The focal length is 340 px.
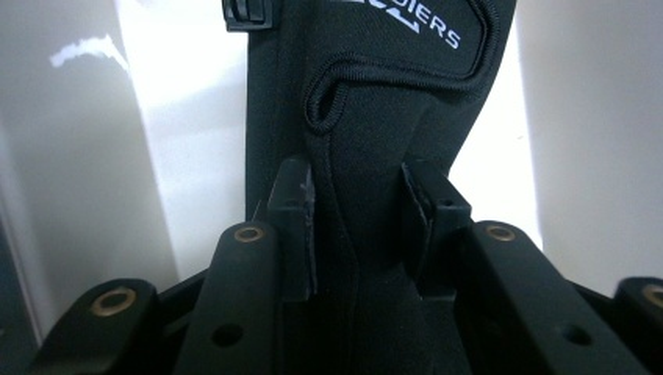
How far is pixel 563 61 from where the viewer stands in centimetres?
17.6

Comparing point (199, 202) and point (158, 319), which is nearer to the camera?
point (158, 319)

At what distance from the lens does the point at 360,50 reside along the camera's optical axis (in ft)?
0.281

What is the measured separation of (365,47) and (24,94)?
0.435ft

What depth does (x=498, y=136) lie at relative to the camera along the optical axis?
0.565 feet

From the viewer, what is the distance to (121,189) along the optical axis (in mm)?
137

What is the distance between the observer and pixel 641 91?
0.614 ft

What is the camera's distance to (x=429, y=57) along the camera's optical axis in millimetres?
92

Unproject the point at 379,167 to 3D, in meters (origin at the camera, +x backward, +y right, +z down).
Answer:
(-0.091, 0.013, -0.005)

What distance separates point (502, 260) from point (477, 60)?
6.2 cm

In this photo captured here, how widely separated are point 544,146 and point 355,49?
5.56 inches

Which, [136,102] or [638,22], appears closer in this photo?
[136,102]

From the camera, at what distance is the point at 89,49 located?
0.133 m

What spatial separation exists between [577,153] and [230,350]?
0.204 metres

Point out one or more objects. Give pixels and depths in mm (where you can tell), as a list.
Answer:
- pouch [368, 117]: 88 mm
- small black buckle [249, 13]

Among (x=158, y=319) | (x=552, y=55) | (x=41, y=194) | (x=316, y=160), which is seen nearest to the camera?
(x=158, y=319)

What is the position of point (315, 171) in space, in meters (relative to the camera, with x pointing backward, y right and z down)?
(-0.091, -0.004, -0.004)

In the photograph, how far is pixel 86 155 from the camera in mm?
134
